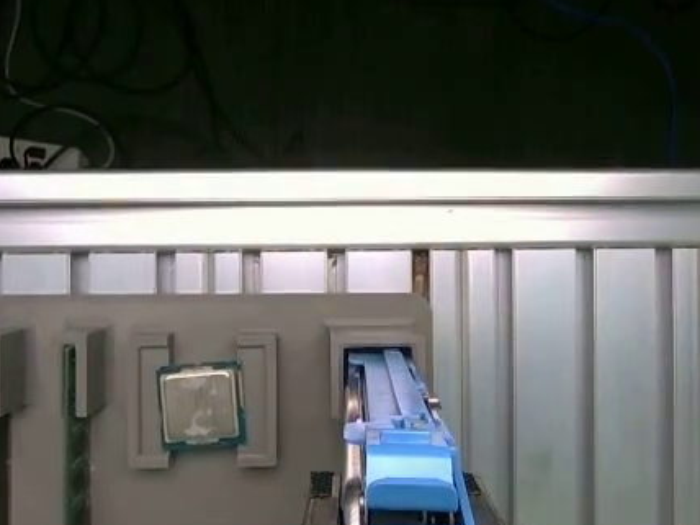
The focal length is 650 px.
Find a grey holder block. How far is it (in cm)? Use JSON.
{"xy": [255, 349], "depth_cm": 28.8}
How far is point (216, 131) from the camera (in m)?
1.15
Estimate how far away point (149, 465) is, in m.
0.28
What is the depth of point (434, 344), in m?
0.31
